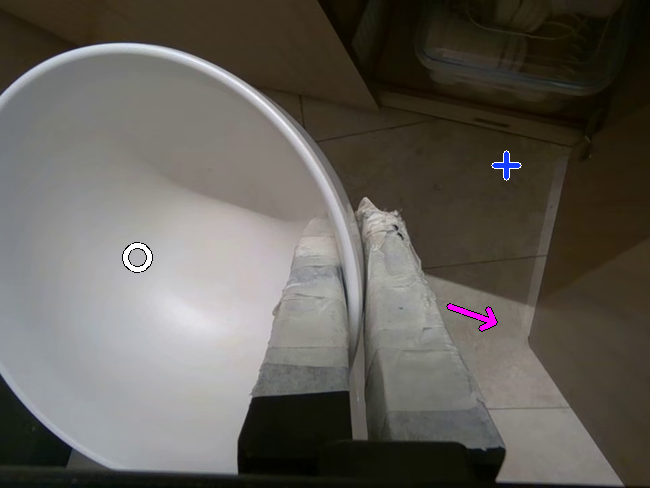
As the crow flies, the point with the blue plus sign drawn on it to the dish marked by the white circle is 96 centimetres.
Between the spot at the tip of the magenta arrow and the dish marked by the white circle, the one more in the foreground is the dish marked by the white circle.
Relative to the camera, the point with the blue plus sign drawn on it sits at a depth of 98 centimetres.
